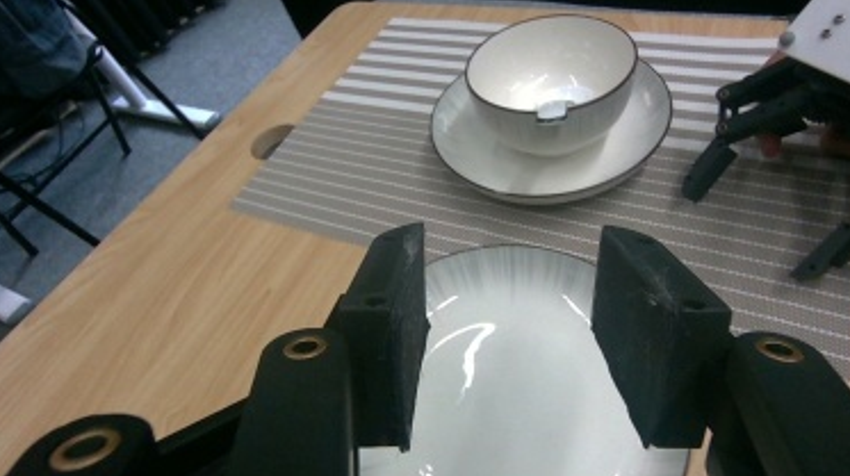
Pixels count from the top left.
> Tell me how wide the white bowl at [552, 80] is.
Approximately 4.6 in.
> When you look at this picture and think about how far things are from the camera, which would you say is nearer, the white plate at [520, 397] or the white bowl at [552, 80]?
The nearer one is the white plate.
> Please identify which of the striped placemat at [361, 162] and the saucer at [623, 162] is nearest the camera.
Going with the saucer.
